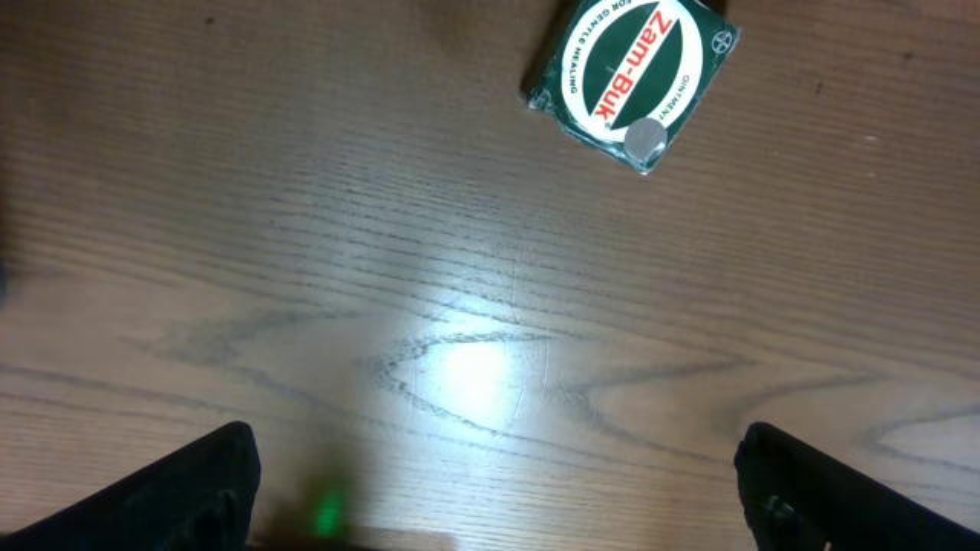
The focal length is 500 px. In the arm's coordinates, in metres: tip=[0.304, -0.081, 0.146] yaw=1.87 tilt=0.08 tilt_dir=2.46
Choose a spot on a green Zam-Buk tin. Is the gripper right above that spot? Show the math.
Green Zam-Buk tin: at (640, 52)
Spot straight below the gripper: (472, 214)
Offset right in the image ≈ 0.064 m
Offset up in the image ≈ 0.072 m
Image right, in the arm's axes = (cos(yaw), sin(yaw)) = (cos(1.87), sin(1.87)) = (-0.295, 0.956)
Image up, in the arm's axes = (-sin(yaw), cos(yaw)) = (-0.956, -0.295)
Move = offset right · image right + offset up · image up = 0.064 · (-0.295, 0.956) + 0.072 · (-0.956, -0.295) = (-0.088, 0.040) m
Goal = tip + move = (0.304, -0.081) + (-0.088, 0.040) = (0.216, -0.041) m
Distance to move = √((-0.088)² + 0.040²) = 0.097 m
Lined up (within 0.02 m)? 0.097 ≥ 0.02, so no
